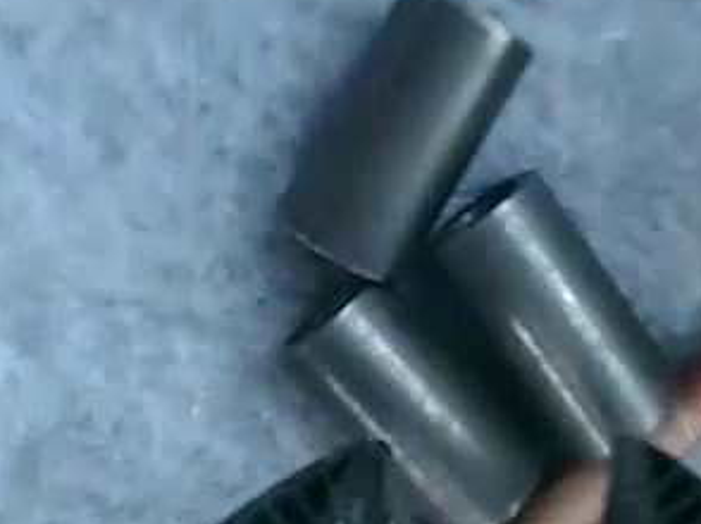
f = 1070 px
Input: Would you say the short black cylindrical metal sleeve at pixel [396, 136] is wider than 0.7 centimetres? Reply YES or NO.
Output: YES
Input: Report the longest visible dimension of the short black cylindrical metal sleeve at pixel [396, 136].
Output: 3.3 centimetres
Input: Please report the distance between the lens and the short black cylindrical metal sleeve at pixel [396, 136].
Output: 12.4 centimetres
